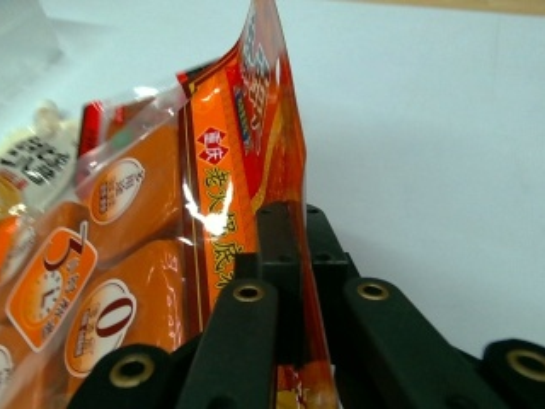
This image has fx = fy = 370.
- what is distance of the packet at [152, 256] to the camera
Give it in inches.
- Its depth is about 7.6 inches.
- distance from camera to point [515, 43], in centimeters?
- About 29.5 centimeters.
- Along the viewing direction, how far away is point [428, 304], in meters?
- It's about 0.187 meters away.
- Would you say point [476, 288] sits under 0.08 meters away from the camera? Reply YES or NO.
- NO
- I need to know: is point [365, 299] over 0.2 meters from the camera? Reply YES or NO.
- NO
